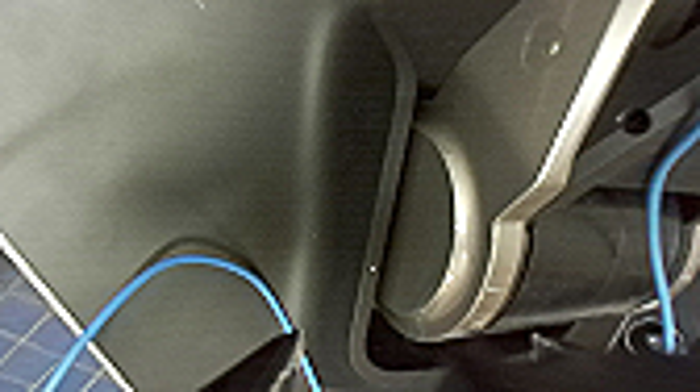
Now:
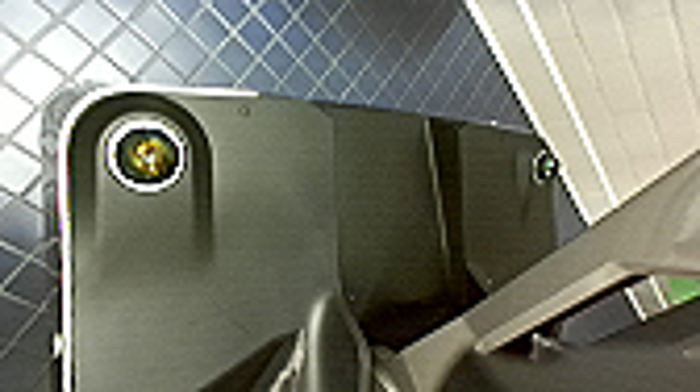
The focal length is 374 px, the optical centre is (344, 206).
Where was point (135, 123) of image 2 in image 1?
out of view
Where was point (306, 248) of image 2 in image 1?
out of view
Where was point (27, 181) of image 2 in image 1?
out of view
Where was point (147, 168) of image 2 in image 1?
out of view
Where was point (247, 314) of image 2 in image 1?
out of view
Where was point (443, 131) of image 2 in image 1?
out of view
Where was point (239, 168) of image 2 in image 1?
out of view
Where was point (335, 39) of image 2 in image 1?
out of view
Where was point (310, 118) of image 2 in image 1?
out of view
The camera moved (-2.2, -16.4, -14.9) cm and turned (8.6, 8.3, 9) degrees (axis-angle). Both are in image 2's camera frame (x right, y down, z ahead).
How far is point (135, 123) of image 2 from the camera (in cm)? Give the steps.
In image 1: out of view, so can't triangulate
Depth ≈ 27.8 cm
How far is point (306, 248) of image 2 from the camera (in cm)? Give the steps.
In image 1: out of view, so can't triangulate
Depth ≈ 35.4 cm
